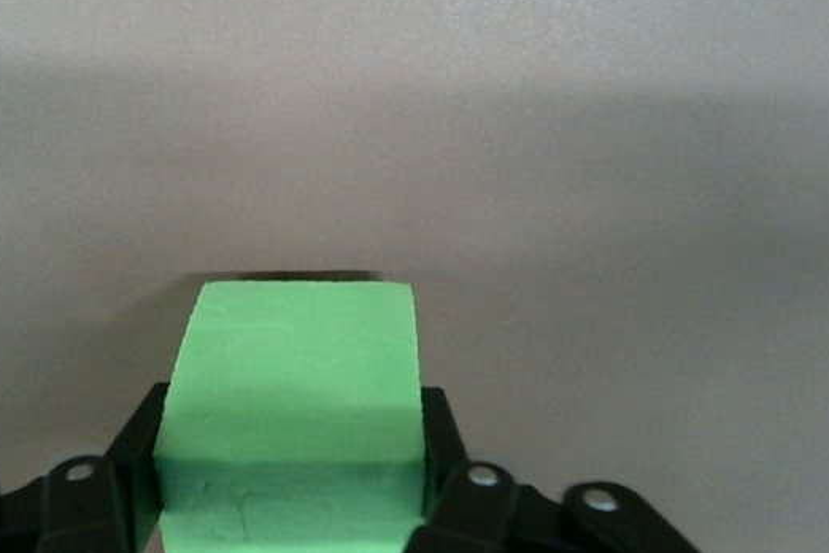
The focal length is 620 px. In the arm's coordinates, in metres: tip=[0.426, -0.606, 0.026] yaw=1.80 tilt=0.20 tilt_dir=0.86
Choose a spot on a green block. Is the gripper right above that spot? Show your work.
Green block: at (291, 444)
Where the gripper would land: (298, 433)
Offset right in the image ≈ -0.003 m
Offset up in the image ≈ 0.020 m
Image right, in the arm's axes = (cos(yaw), sin(yaw)) = (cos(1.80), sin(1.80)) = (-0.227, 0.974)
Image up, in the arm's axes = (-sin(yaw), cos(yaw)) = (-0.974, -0.227)
Move = offset right · image right + offset up · image up = -0.003 · (-0.227, 0.974) + 0.020 · (-0.974, -0.227) = (-0.019, -0.007) m
Goal = tip + move = (0.426, -0.606) + (-0.019, -0.007) = (0.407, -0.613) m
Length of the move = √((-0.019)² + (-0.007)²) = 0.02025 m
Lined up (within 0.02 m)? 0.02025 ≥ 0.02, so no
